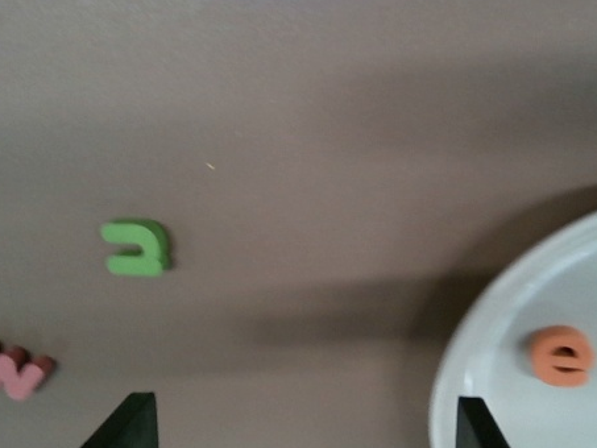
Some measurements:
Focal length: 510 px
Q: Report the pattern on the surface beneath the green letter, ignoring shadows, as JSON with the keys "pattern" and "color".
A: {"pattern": "plain", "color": "grayish-brown"}
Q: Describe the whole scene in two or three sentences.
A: Colorful toy letters are spread over a plain grayish-brown surface, with a green one and a pink one lying directly on it. An orange letter sits on a white round dish at the right edge. Two dark gripper tips show at the bottom of the photo.
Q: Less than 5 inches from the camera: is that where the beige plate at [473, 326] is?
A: no
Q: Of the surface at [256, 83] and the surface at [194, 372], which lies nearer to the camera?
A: surface at [256, 83]
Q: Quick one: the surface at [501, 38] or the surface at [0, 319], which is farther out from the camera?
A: surface at [0, 319]
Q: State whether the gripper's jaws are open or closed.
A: The gripper's jaws are open.
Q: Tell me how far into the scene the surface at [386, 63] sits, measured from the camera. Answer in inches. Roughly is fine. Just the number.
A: 7
